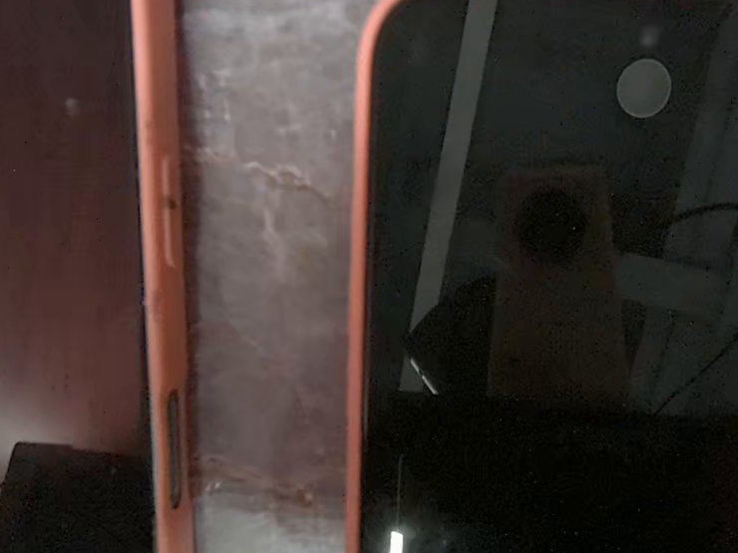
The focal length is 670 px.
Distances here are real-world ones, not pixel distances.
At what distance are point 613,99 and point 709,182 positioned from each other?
0.019 meters

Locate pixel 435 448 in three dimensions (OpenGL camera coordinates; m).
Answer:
(0.012, -0.029, -0.116)

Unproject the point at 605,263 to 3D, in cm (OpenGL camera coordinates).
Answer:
(3.9, 0.2, -10.7)

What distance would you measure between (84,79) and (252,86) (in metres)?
0.029

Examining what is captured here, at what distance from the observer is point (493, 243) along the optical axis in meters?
0.112

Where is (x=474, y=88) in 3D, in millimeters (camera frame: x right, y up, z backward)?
(18, 28, -111)

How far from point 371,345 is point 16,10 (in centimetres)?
8.2

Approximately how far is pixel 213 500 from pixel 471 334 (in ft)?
0.205

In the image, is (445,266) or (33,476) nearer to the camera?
(445,266)

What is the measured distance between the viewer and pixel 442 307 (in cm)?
11.5

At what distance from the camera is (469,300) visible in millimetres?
113

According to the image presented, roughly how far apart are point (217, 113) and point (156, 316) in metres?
0.036

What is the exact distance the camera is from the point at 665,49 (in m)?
0.103

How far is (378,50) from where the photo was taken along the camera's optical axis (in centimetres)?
11.5

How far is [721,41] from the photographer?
0.332ft

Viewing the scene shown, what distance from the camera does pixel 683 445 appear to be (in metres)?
0.105

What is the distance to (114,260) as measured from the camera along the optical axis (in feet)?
0.423

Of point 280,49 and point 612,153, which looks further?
point 280,49

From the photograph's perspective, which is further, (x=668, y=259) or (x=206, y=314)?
(x=206, y=314)

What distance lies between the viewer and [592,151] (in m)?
0.107
